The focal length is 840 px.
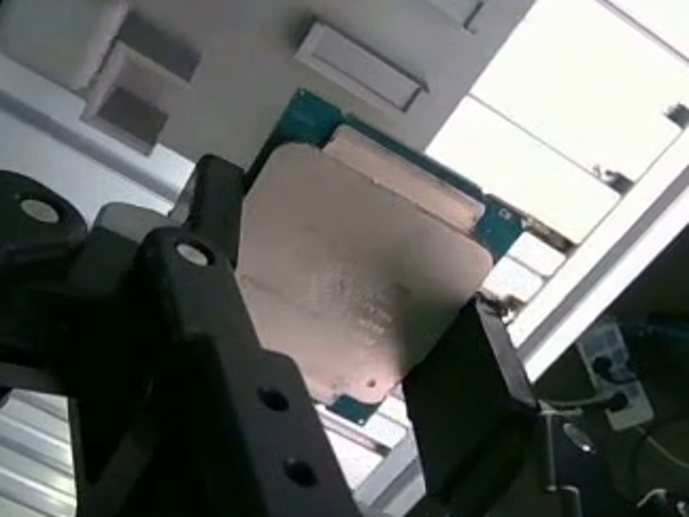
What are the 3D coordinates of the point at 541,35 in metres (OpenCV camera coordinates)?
(0.085, -0.096, 0.376)

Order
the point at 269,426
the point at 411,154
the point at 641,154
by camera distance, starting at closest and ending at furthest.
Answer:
the point at 269,426, the point at 411,154, the point at 641,154

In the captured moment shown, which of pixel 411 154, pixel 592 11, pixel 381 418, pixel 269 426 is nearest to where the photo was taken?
pixel 269 426

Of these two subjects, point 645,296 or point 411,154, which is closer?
point 411,154

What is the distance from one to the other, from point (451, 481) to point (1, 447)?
1.399 ft

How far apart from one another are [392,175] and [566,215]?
30.1 centimetres

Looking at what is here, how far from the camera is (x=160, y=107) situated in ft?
1.247

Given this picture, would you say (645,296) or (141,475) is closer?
(141,475)

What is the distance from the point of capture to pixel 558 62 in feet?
1.255

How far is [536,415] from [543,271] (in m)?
0.318

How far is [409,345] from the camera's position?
150 millimetres

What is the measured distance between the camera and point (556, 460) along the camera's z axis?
11.0cm

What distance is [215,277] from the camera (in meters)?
0.103

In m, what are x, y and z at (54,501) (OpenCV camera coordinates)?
(-0.182, 0.152, 0.508)

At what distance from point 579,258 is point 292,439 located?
1.217 ft

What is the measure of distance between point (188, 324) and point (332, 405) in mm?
71

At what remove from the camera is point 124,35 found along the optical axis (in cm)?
34.2

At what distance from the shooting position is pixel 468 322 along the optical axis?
0.145 meters

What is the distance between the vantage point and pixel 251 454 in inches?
2.94

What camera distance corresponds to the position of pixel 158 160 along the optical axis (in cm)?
39.9

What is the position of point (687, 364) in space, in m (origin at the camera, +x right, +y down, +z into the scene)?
(0.570, 0.179, 1.429)

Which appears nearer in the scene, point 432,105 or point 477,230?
point 477,230

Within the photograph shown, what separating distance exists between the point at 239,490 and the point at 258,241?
0.071 meters
